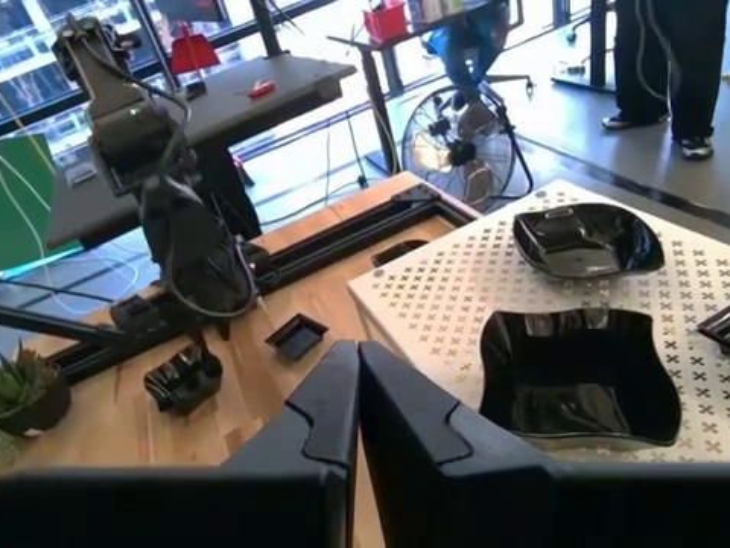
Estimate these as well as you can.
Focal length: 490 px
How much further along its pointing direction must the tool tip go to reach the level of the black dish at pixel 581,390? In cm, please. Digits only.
14.3
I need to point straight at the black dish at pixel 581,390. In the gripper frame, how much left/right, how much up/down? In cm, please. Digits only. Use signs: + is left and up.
-14.0, -10.4
